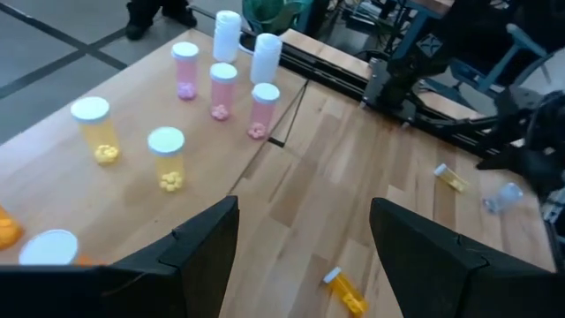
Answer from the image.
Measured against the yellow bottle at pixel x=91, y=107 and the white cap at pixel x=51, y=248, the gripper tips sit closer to the white cap.
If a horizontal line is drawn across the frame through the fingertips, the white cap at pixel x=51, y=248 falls below it.
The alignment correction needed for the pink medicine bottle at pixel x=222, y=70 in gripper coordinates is 7 cm to the left and 4 cm up.
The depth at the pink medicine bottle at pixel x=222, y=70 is 29 cm.
